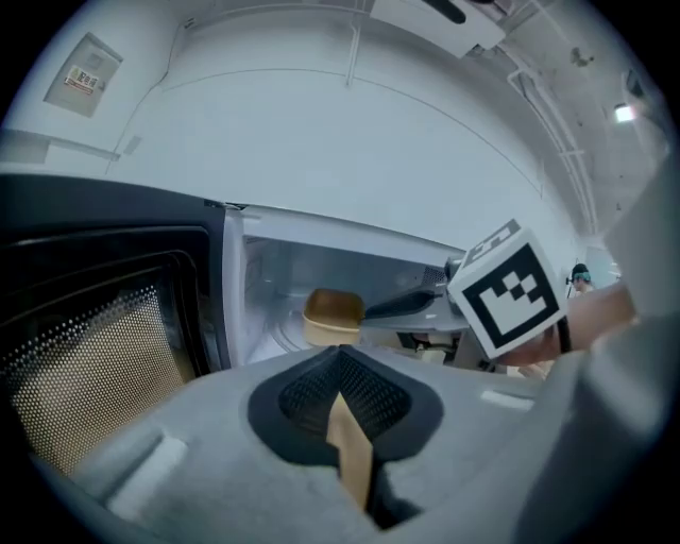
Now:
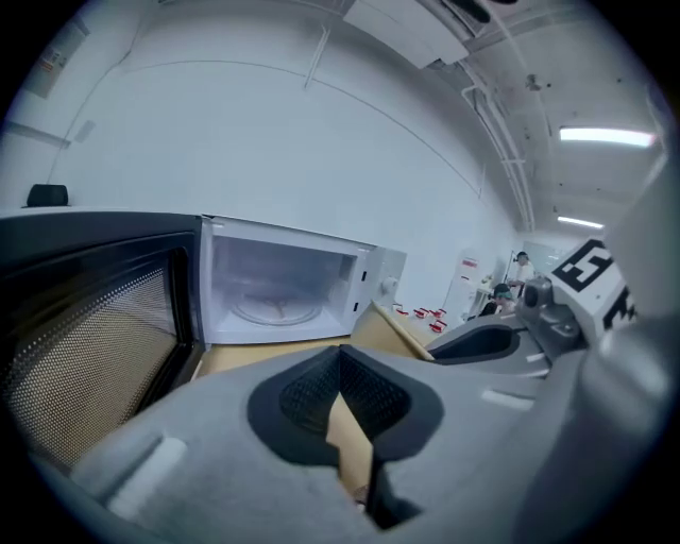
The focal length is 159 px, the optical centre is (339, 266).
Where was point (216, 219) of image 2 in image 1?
[249, 210]
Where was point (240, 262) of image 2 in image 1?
[288, 271]
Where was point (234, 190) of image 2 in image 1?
[282, 194]
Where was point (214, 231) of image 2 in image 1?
[245, 227]
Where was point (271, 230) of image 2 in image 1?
[335, 226]
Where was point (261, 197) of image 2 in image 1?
[311, 200]
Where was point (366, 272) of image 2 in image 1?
hidden
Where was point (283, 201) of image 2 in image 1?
[334, 204]
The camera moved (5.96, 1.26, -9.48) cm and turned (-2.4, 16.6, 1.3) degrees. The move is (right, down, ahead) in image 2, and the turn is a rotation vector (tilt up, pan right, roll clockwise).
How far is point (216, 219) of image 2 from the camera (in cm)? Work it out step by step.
Match in image 1: (249, 210)
Lens distortion: too large to triangulate
Estimated depth ≈ 20.0 cm
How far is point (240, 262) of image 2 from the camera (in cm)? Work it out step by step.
Match in image 1: (288, 271)
Lens distortion: too large to triangulate
Estimated depth ≈ 46.2 cm
